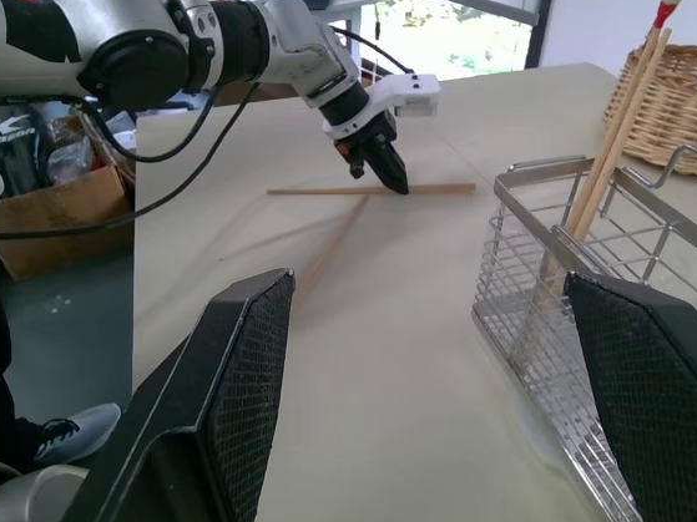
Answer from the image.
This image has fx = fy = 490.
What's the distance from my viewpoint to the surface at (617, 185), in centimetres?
30.7

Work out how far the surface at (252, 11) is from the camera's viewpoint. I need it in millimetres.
371

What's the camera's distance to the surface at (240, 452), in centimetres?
6.7

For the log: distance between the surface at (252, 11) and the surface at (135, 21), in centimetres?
10.5

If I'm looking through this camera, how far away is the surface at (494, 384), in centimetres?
36.3

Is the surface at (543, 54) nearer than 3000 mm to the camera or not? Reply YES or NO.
YES

